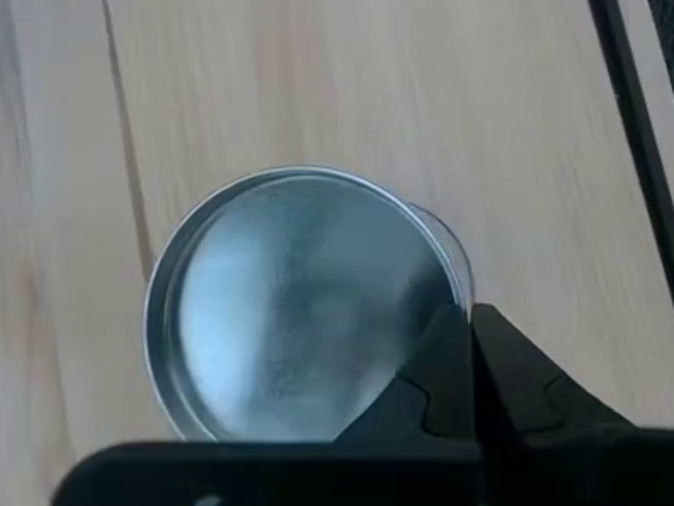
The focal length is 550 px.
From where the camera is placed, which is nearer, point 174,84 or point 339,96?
point 339,96

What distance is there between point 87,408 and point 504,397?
24.3cm

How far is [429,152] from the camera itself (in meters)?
0.217

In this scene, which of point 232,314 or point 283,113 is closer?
point 232,314

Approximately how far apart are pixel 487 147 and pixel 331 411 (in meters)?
0.132

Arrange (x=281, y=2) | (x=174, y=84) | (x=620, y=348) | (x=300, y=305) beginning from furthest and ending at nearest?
(x=174, y=84)
(x=281, y=2)
(x=620, y=348)
(x=300, y=305)

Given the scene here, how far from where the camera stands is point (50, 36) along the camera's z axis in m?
0.284

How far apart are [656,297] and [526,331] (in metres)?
0.057

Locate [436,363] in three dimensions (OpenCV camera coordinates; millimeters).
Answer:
(14, 16, 78)

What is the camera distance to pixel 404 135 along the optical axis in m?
0.217

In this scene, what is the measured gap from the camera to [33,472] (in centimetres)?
26.5

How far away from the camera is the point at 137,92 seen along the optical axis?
0.903ft

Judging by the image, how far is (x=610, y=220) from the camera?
0.702ft

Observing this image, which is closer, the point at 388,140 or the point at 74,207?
the point at 388,140

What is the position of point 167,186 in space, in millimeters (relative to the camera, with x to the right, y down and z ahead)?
(-74, -30, 257)

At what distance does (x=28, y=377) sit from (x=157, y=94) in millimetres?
141

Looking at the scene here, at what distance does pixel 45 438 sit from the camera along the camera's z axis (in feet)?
0.871

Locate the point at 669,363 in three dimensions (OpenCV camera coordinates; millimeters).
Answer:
(134, 45, 208)

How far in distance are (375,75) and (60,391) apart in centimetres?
19.8

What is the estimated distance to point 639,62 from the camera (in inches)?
9.02

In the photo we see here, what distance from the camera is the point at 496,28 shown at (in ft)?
0.728

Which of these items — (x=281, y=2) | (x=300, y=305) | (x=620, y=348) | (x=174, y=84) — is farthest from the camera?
(x=174, y=84)

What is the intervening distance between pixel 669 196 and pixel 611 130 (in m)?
0.037
